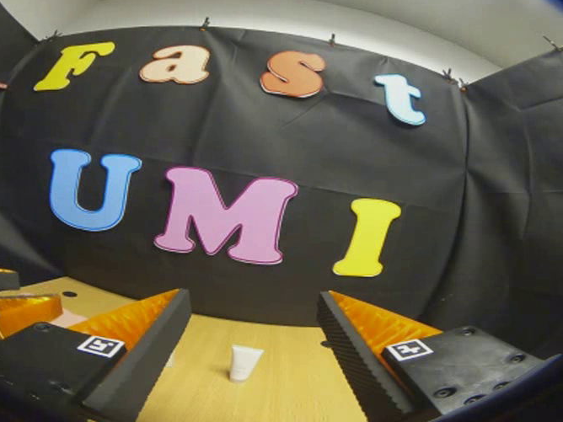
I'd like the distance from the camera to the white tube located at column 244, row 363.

About 17.1 in

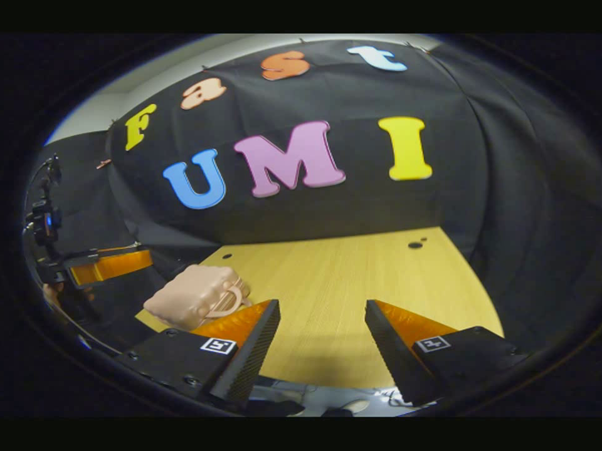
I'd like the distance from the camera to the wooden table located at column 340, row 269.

About 23.4 in

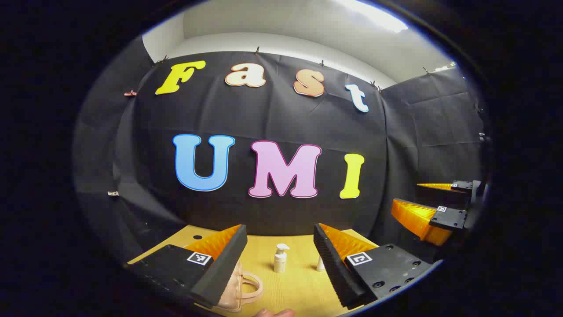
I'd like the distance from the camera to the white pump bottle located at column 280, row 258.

About 15.8 in

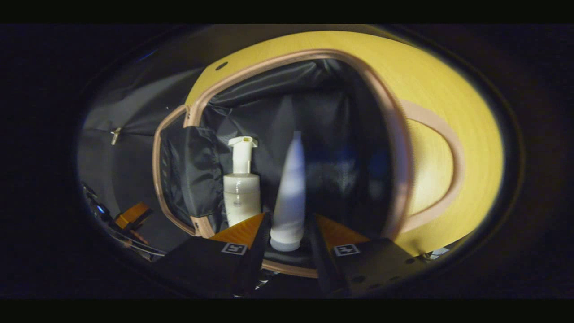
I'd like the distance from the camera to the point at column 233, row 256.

About 2.4 in

